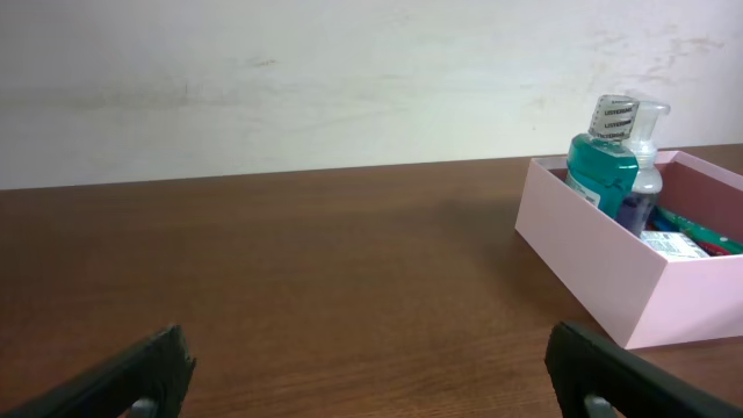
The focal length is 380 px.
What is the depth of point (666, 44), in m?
0.630
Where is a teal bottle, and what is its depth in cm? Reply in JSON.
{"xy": [601, 163], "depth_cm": 32.9}
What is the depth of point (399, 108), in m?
0.608
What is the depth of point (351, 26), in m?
0.537
